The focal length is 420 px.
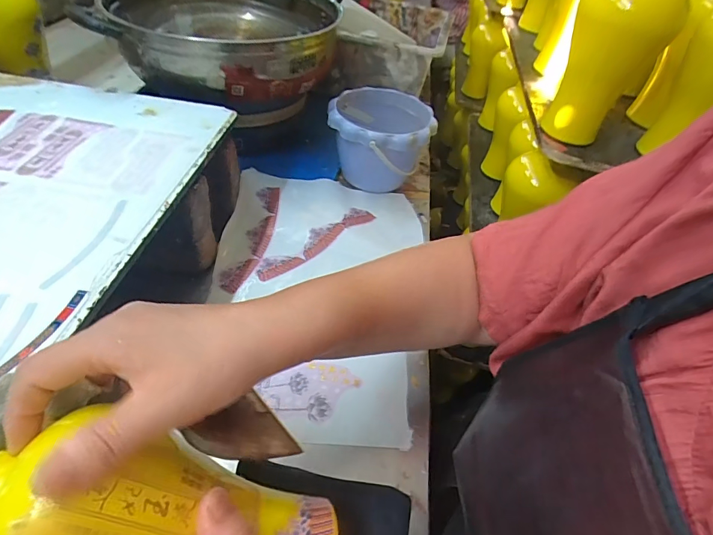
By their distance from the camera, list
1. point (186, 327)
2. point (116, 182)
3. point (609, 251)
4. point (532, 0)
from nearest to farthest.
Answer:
point (186, 327), point (609, 251), point (116, 182), point (532, 0)

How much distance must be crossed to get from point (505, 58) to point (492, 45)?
19.1 centimetres

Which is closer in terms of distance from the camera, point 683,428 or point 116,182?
point 683,428

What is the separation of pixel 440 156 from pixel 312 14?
817 millimetres

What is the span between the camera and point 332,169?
70.1cm

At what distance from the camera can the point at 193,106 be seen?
517 millimetres

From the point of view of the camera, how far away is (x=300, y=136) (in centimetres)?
72.4

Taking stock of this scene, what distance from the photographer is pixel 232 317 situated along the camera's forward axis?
0.728 ft

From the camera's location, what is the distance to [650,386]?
0.201 metres

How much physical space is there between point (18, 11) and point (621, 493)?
80.2 centimetres

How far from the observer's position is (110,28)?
491 mm

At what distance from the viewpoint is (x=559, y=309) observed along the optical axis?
0.265 meters

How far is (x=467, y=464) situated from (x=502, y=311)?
112 millimetres

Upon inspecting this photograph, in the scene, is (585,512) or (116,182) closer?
(585,512)

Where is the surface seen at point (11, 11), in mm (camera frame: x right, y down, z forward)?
(-453, -336, 546)

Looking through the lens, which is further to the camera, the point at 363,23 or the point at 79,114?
the point at 363,23

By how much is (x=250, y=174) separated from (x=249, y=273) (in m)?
0.186

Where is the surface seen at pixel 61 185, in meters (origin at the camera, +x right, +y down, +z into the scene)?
(-0.275, -0.076, 0.387)

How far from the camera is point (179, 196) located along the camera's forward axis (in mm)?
400

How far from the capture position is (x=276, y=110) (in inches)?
24.91

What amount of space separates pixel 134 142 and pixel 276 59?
213mm

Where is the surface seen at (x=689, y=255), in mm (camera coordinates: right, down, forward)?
(163, -6, 203)

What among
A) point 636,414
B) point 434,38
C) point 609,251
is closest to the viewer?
point 636,414
